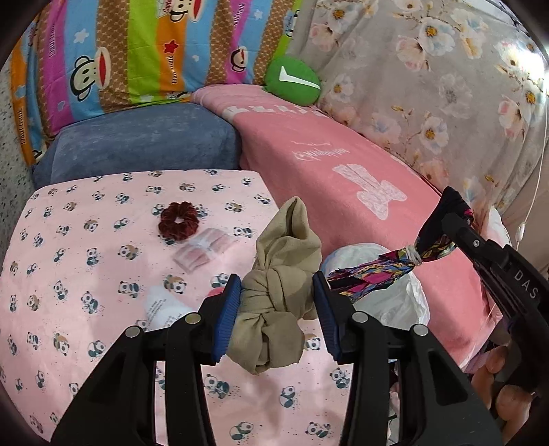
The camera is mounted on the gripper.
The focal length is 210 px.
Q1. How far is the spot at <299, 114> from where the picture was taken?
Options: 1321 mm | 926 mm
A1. 926 mm

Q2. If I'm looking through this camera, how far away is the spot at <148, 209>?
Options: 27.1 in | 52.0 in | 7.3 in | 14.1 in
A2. 14.1 in

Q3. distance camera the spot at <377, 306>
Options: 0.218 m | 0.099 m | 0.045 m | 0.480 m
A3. 0.480 m

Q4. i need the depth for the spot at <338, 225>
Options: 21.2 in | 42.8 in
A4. 21.2 in

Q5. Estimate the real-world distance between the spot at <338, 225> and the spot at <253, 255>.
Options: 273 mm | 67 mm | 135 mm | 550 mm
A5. 273 mm

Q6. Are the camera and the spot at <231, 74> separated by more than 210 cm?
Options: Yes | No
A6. No

